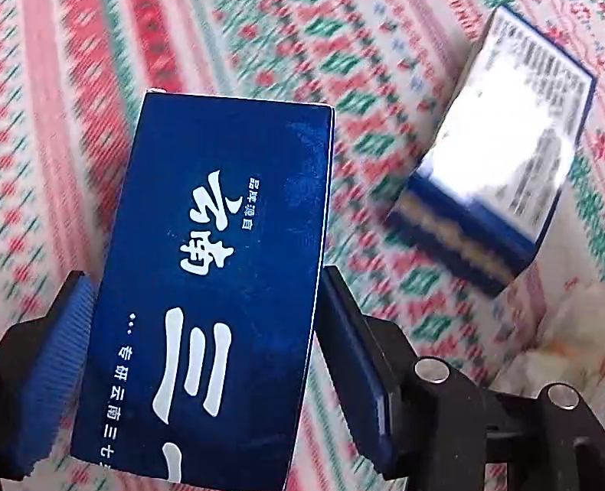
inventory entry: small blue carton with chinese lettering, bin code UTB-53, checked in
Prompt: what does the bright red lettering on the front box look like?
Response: the lettering is white, not red

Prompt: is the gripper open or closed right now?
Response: it's open, with its jaws apart on either side of a box.

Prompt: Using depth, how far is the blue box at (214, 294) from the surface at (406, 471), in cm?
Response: 6.0

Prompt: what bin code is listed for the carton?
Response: UTB-53

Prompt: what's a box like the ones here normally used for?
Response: packaging and storing products

